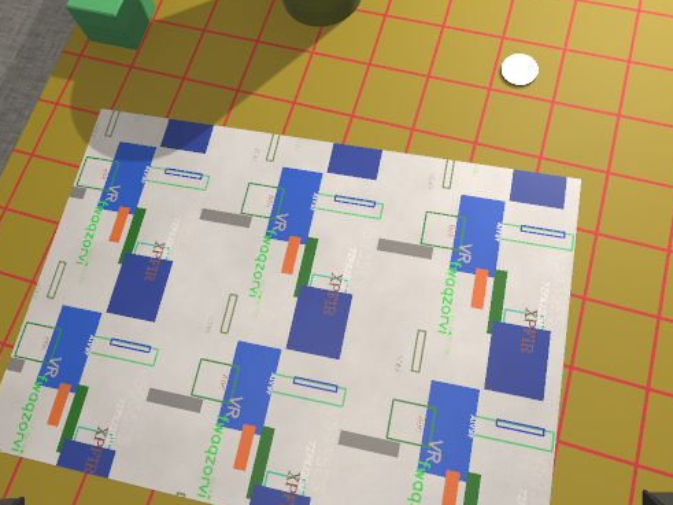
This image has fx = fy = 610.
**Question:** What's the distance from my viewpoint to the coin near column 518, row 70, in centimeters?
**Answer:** The camera is 37.1 centimeters from the coin near column 518, row 70.

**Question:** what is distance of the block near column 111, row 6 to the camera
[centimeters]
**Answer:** Close to 37.1 centimeters.

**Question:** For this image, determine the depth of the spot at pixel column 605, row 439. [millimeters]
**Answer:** About 306 millimeters.

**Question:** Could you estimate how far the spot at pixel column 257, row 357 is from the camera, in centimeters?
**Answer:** Close to 33.3 centimeters.

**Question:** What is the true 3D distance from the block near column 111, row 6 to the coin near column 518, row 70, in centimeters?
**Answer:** It comes to 25.1 centimeters.

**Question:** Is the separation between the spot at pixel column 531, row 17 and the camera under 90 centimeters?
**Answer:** Yes.

